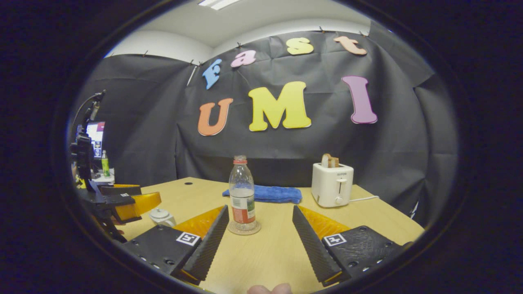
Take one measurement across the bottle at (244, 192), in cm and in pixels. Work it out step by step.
Actual span ≈ 5.8 cm
Edge pixels: (229, 194), (254, 192)
Apparent span = √((254 - 229)² + (194 - 192)²) = 25 px
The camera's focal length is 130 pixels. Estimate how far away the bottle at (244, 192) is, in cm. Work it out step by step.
Depth = focal length · actual span / apparent span = 130 · 5.8 / 25 = 30.2 cm
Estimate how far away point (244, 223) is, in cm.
29.1
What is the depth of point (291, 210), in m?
0.43
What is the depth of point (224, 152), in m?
0.86
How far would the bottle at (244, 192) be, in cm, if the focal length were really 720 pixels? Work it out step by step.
Depth = focal length · actual span / apparent span = 720 · 5.8 / 25 = 167.0 cm
